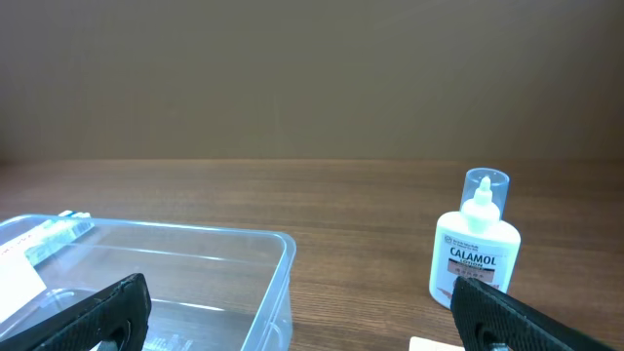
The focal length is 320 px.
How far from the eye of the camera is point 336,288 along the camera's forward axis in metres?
0.339

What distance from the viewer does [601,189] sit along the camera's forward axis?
464 mm

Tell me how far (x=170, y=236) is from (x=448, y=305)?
0.270 meters

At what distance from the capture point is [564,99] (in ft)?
1.671

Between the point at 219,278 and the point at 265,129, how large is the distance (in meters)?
0.389

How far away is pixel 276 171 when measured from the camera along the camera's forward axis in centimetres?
61.6

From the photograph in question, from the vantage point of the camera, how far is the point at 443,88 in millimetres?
538

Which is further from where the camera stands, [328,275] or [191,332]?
[328,275]

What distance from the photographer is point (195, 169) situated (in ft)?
2.170

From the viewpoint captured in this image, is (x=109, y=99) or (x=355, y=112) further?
(x=109, y=99)

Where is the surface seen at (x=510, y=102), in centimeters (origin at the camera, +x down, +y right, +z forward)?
(-12.0, 33.8, 52.7)

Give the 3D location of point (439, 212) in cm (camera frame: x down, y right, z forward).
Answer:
(5.4, 18.5, 44.8)

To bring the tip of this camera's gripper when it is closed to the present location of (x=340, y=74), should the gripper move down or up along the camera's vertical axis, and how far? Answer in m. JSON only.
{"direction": "up", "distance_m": 0.212}

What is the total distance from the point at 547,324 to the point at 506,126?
575mm

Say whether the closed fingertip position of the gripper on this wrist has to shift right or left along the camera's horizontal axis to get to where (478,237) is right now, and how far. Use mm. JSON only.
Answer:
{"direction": "right", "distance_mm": 135}

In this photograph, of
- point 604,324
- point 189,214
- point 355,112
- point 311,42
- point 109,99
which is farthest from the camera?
point 109,99

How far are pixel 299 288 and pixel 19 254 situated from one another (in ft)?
0.972

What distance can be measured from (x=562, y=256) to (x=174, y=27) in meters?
0.688

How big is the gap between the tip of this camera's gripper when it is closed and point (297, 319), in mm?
238

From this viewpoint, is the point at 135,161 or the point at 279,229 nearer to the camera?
the point at 279,229

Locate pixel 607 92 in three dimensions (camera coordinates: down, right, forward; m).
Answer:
(-0.129, 0.469, 0.492)

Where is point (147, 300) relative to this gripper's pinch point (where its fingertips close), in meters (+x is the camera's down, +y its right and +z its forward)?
(0.004, -0.049, 0.001)

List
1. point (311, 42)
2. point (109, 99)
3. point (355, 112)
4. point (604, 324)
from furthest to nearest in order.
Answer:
point (109, 99) → point (355, 112) → point (311, 42) → point (604, 324)

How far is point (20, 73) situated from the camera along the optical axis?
70.8 centimetres

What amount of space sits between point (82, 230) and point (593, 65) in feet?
2.358

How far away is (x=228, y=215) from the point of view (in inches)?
19.27

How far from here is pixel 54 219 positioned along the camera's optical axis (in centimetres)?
31.8
